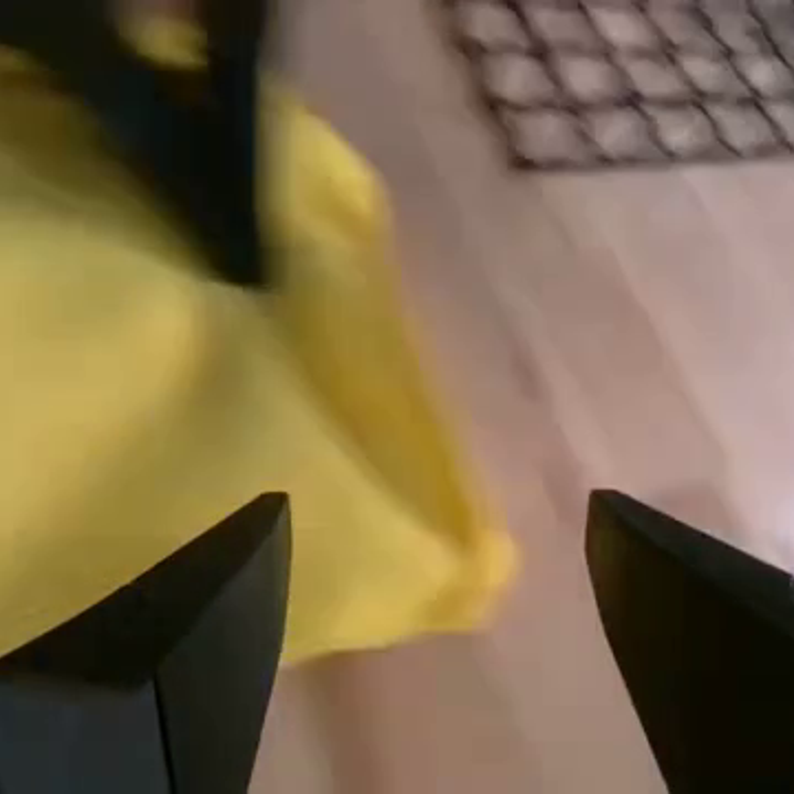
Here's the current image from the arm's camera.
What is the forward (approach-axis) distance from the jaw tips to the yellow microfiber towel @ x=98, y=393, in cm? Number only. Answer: 4.9
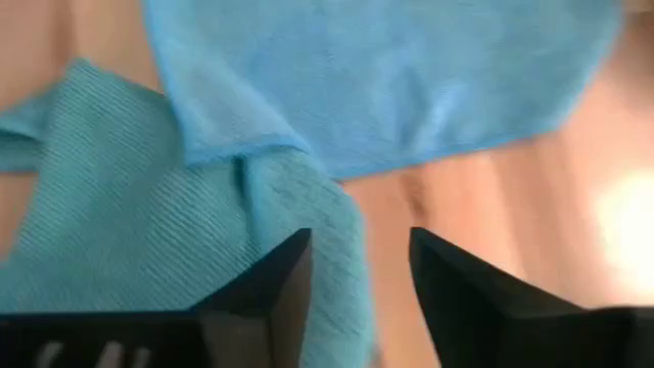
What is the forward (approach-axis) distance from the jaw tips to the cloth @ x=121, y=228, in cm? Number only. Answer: 3.1
